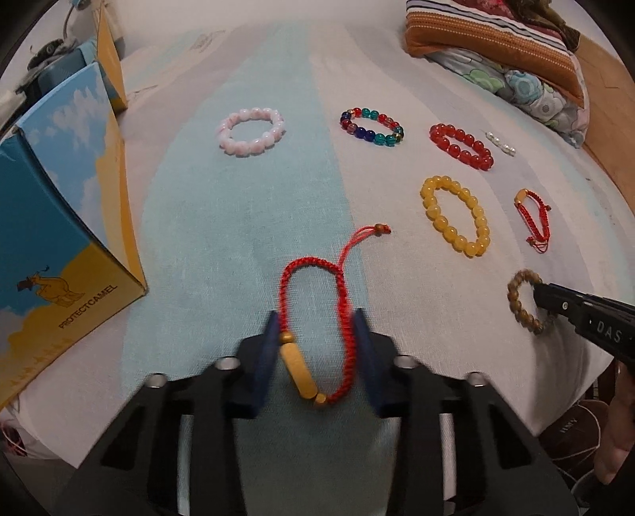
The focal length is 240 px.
<question>Range to the gold bar @ <299, 372>?
A: 10.6 centimetres
B: 7.3 centimetres</question>
<answer>A</answer>
<question>Let me know the depth of the spot at pixel <149, 183>.
A: 27.6 centimetres
B: 16.4 centimetres</question>
<answer>B</answer>
<question>Is the spot at pixel <509, 212> in front of the spot at pixel <188, 315>, as seen from the camera?
A: No
B: Yes</question>
<answer>A</answer>
